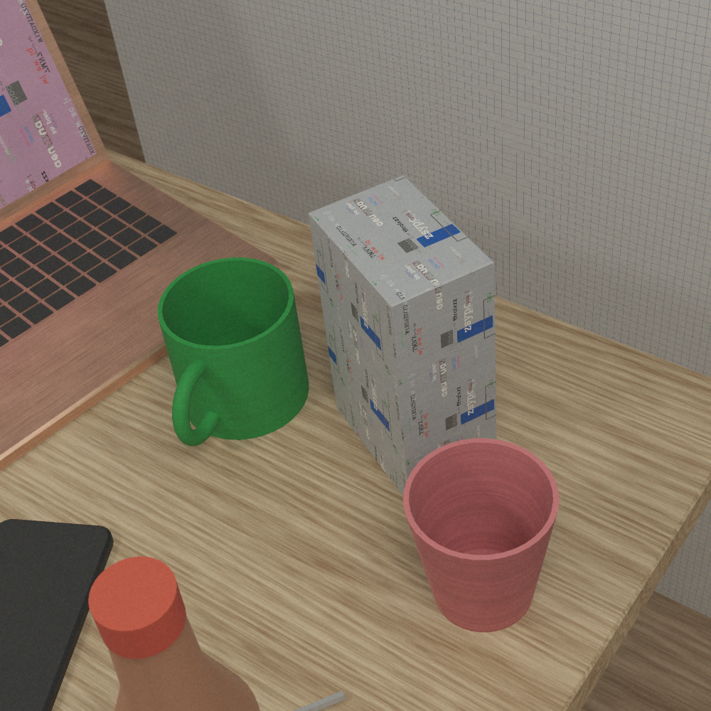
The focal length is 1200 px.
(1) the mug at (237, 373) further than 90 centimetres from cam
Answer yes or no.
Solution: No
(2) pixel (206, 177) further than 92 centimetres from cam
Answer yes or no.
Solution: Yes
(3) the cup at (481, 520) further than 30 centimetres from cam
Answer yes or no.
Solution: Yes
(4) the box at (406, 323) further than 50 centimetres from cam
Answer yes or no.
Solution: Yes
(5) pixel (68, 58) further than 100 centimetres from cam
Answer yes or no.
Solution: Yes
